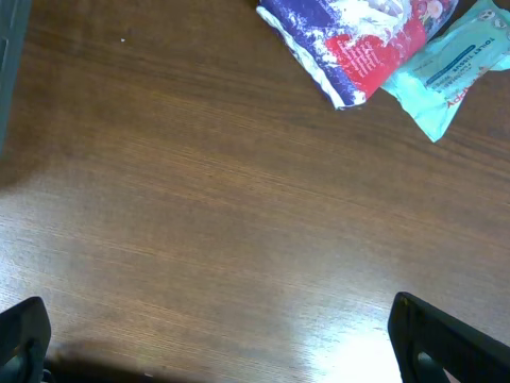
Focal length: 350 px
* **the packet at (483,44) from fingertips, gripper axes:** right by 24.2 cm, then up by 5.6 cm, then forward by 27.4 cm
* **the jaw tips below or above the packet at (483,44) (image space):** below
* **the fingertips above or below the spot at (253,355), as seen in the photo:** above
